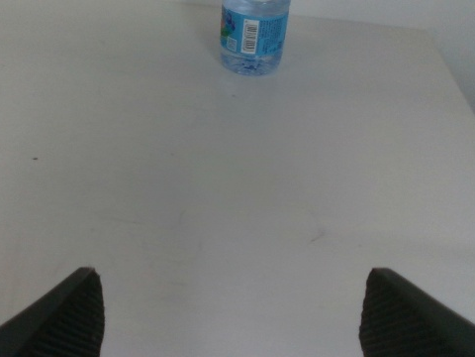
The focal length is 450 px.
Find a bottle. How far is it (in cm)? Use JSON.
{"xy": [254, 20], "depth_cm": 43.6}
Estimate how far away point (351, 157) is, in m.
0.379
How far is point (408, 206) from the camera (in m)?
0.338
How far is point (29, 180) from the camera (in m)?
0.330
